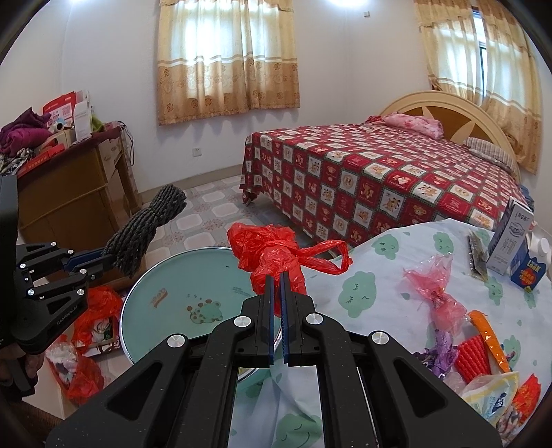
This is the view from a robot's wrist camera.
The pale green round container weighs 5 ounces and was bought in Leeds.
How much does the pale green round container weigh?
The pale green round container weighs 5 ounces.
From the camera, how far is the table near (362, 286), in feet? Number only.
0.8
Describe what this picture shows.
A black gripper holds up a crumpled red piece of material over a leaf-printed surface with a pale green round container and colourful scraps, in a bedroom with a bed, a wooden desk and curtained windows.
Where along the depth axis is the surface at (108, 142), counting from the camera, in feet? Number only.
2.5
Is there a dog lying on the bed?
No, there is no dog.
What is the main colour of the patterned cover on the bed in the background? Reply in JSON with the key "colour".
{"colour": "red"}
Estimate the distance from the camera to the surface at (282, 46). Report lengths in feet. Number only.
5.6
